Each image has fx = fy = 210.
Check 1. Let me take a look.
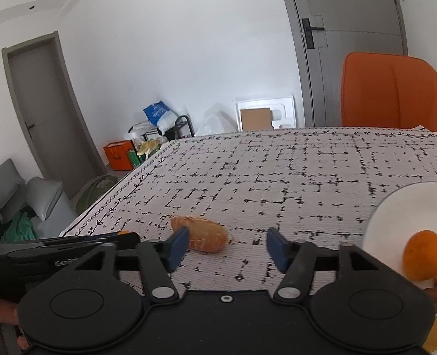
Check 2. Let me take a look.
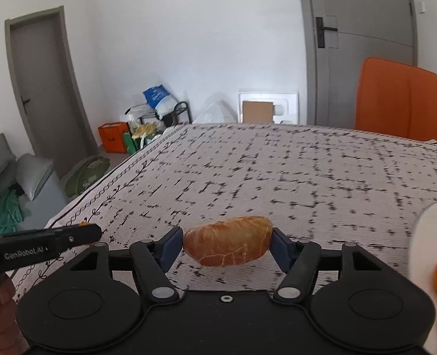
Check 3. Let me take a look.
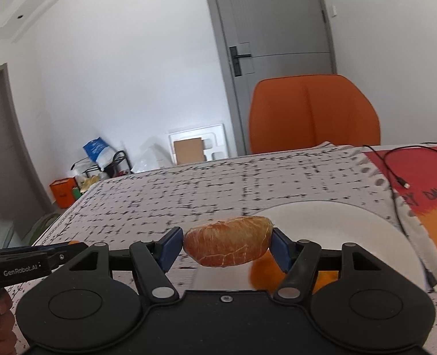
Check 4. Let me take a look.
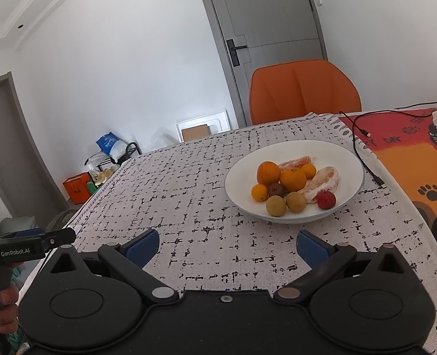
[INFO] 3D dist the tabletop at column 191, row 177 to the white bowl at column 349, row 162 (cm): 29.9
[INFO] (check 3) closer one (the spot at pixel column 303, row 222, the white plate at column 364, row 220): white plate at column 364, row 220
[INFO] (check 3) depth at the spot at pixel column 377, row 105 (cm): 90.7
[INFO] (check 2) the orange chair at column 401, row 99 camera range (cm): 44.7
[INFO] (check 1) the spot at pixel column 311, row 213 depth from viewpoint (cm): 21.4
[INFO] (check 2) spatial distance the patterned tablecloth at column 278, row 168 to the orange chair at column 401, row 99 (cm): 56.1
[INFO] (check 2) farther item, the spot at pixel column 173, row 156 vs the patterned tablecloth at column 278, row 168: spot at pixel column 173, row 156
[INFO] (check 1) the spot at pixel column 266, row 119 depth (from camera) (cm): 158.0
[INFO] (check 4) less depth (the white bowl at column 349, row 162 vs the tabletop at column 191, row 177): white bowl
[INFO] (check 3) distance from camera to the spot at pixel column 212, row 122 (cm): 167.0
